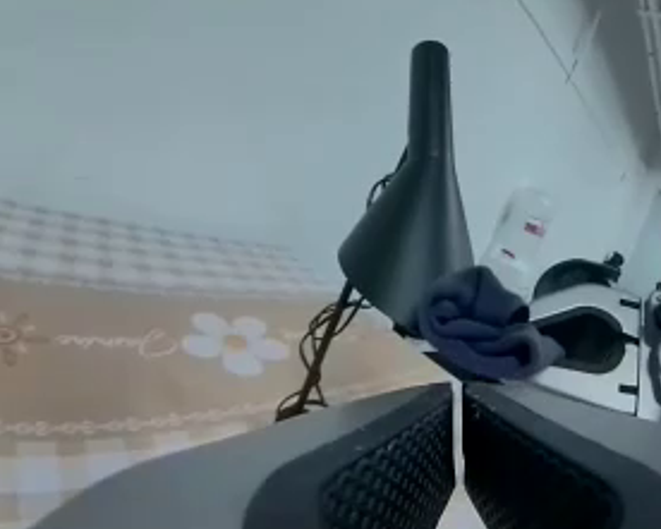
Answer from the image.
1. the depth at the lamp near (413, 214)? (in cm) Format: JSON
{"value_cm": 28.7}
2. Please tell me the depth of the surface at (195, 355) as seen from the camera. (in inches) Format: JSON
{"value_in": 22.5}
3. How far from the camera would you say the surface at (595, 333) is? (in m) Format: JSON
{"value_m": 0.213}
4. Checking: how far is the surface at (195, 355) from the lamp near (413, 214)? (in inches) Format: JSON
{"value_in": 17.0}
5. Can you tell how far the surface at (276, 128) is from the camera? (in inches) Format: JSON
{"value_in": 43.2}
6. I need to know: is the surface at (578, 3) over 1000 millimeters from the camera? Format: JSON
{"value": true}
